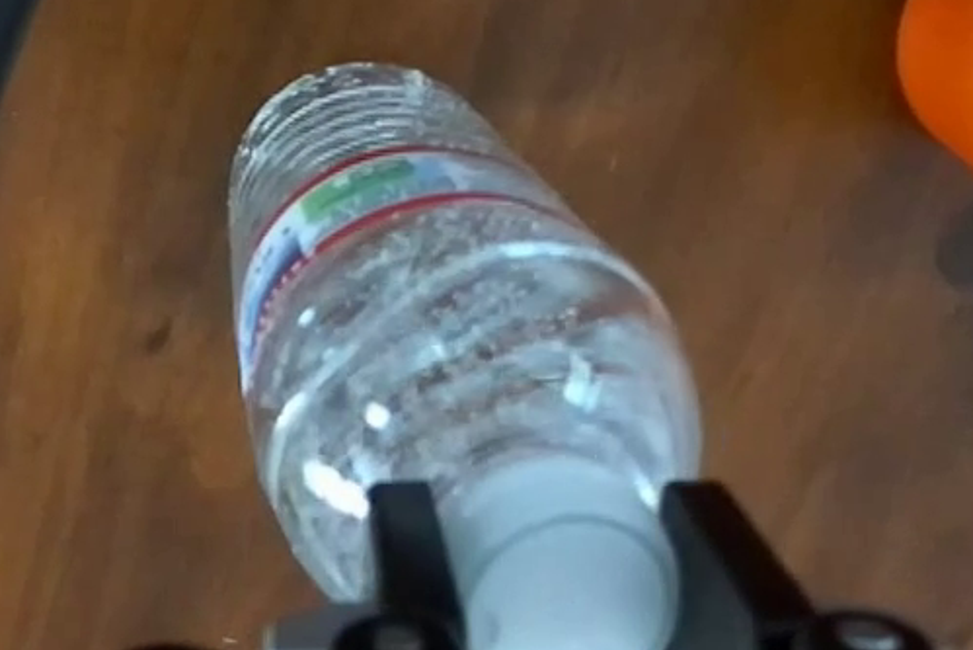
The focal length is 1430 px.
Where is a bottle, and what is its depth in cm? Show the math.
Position in the image: (463, 356)
Endpoints: (295, 549), (601, 243)
Span in pixels = sqrt((601 - 295)^2 + (549 - 243)^2) = 433 px
Physical span ≈ 5.9 cm
Depth = focal length * physical span / span in pixels = 1430 * 5.9 / 433 = 19.5 cm
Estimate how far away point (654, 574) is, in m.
0.160
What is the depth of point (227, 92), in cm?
32.4
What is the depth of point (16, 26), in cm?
18.2
